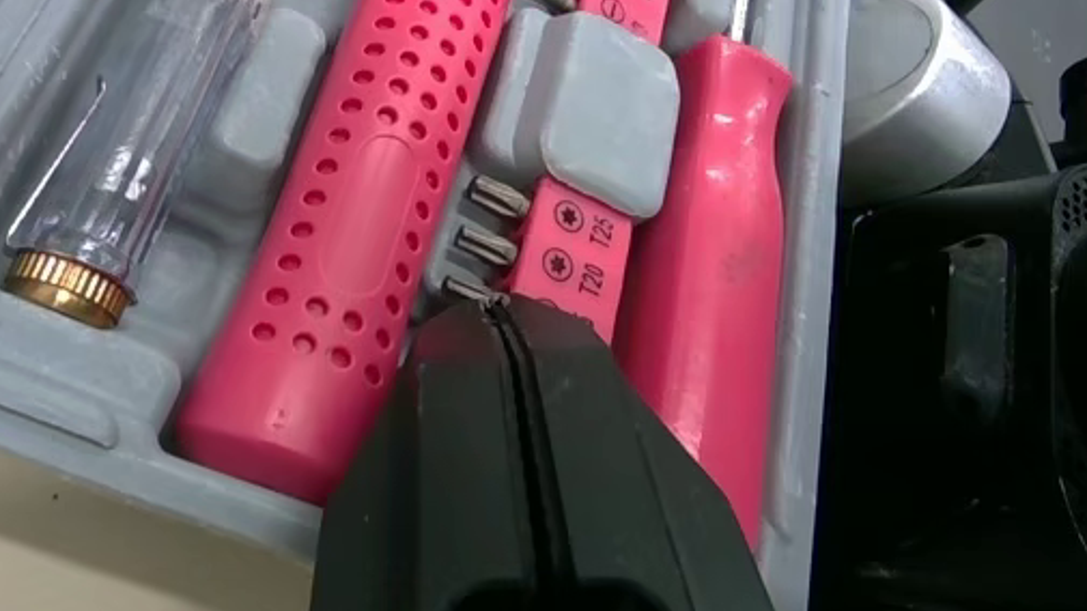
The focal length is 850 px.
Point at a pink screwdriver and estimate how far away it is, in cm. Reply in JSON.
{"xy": [293, 379], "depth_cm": 9.0}
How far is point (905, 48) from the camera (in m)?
0.157
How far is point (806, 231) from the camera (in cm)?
12.5
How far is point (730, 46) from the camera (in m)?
0.131
